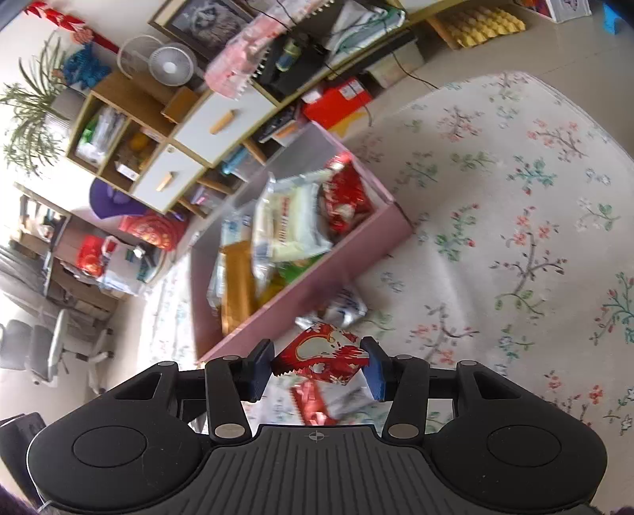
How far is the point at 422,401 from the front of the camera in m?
0.068

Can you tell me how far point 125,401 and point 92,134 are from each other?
128.7 cm

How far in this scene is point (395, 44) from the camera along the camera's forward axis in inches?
28.02

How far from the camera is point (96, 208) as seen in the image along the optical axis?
3.705 ft

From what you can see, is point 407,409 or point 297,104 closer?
point 407,409

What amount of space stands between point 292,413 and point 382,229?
0.581ft

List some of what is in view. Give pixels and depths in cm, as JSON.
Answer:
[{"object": "silver packet", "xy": [342, 307], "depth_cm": 23.9}]

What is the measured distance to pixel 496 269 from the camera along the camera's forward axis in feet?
0.602

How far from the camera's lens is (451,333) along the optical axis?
189 millimetres

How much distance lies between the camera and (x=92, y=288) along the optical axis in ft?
6.382

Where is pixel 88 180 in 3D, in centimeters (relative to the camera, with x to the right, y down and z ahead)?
(-132.3, -53.8, 126.6)

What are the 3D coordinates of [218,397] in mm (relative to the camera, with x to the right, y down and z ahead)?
(-26, 33, 70)

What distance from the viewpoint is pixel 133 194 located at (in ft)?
3.689

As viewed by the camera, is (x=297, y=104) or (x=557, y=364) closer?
(x=557, y=364)

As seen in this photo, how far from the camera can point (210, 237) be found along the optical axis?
40.5 cm

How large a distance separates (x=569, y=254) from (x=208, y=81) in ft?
3.489

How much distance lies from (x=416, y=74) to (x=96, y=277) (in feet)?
6.641

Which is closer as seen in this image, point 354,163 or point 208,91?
point 354,163
